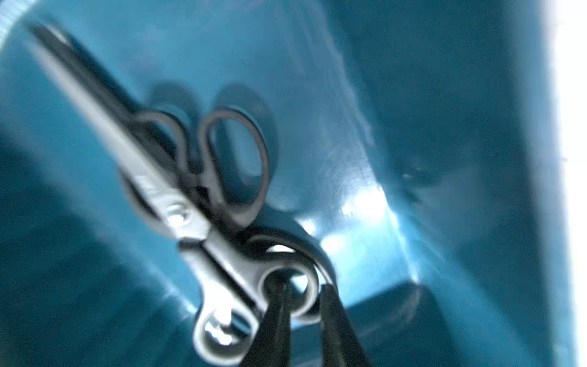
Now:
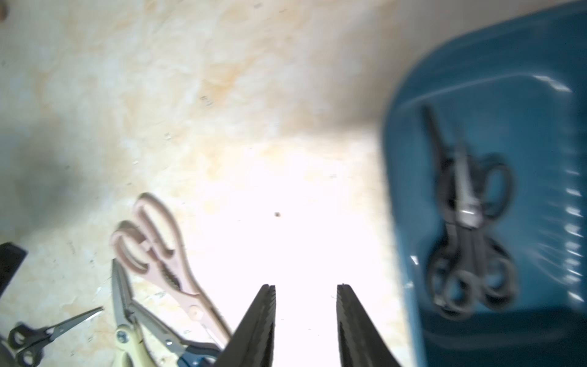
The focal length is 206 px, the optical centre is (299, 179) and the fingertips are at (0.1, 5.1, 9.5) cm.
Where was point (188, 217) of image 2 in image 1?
out of view
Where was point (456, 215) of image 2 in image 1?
[171, 228]
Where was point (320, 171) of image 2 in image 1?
out of view
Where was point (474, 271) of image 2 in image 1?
[245, 303]
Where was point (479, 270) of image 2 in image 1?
[250, 301]
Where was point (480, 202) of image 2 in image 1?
[195, 196]
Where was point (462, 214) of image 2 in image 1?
[173, 229]
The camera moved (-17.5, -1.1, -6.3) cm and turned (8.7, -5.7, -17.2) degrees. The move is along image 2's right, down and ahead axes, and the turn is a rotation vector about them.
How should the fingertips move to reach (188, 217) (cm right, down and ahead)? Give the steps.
In image 1: out of view, so can't triangulate
Depth by eye ≈ 21.2 cm
Right of the camera ≈ -11.5 cm
Down from the camera ≈ 3.6 cm
Offset = (right, down, depth) - fingertips = (-11.5, 3.6, 21.2) - (0.1, 5.1, 9.5) = (-11.6, -1.5, 11.7) cm
Would closing now pinch that exact spot? no
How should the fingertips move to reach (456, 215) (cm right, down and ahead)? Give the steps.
In image 1: (171, 228)
Lens distortion: small
Corrected for the turn = (171, 228) rotated by (-8.7, 5.7, 17.2) degrees = (181, 221)
Disparity in x = 181 - 456 = -275 px
Pixels from centre = 181 - 299 = -118 px
Depth = (focal length * move right - pixels from centre * move ahead) / disparity = (206 * (-17.5) - (-118) * (-6.3)) / (-275) = (-3605 - 743.4) / (-275) = -4348.4 / (-275) = 15.8 cm
Right of the camera ≈ 12.0 cm
Down from the camera ≈ 2.6 cm
Offset = (right, down, depth) - fingertips = (12.0, 2.6, 15.8) - (0.1, 5.1, 9.5) = (11.9, -2.5, 6.3) cm
Would closing now pinch that exact spot? no
